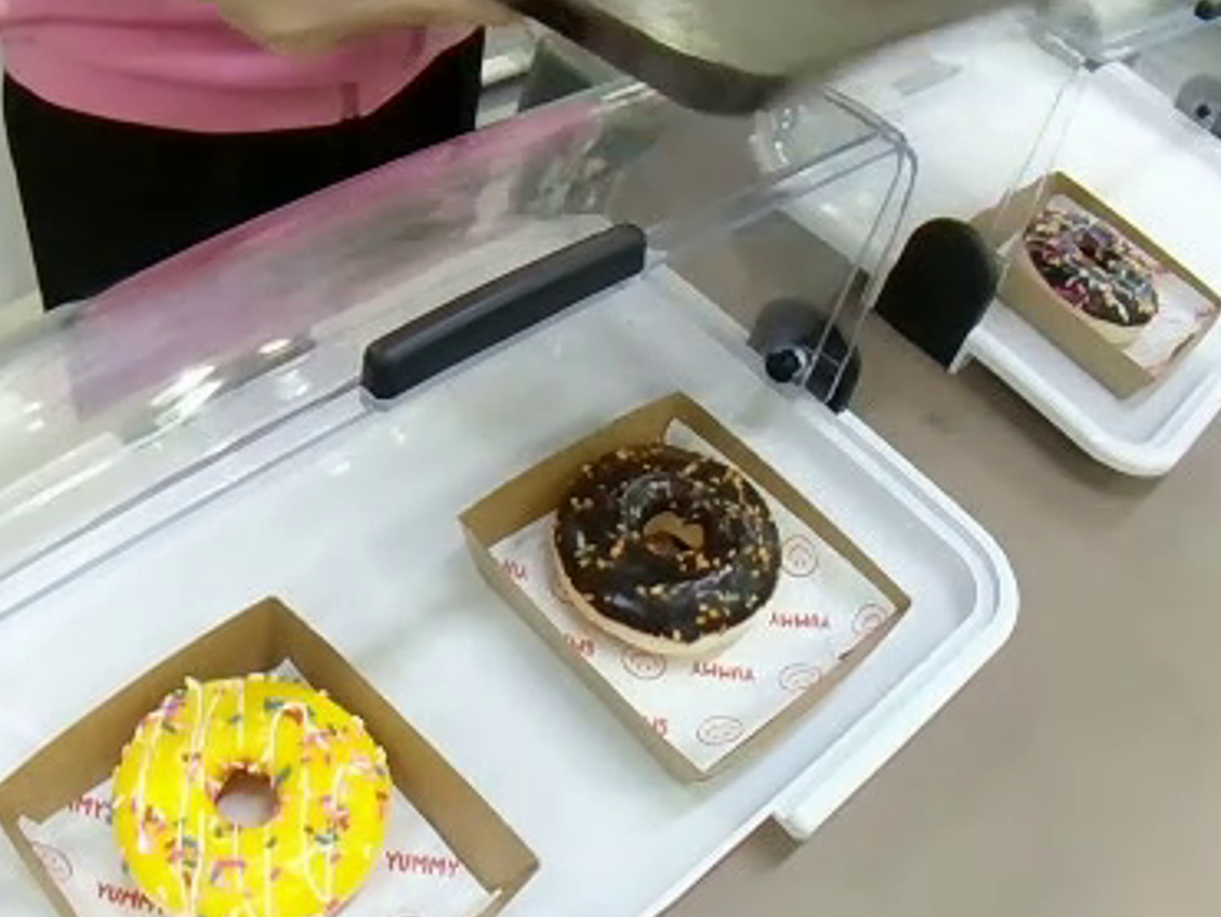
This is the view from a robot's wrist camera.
### If a laser pointer's dot moved from the yellow donut @ 212,872 to the chocolate donut @ 664,542 on a screen displaying this picture, would it travel right or left? Answer in JSON.
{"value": "right"}

### After swapping the yellow donut @ 212,872 with the chocolate donut @ 664,542, is the yellow donut @ 212,872 on the right or left side of the chocolate donut @ 664,542, as seen by the camera? Answer in JSON.
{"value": "right"}

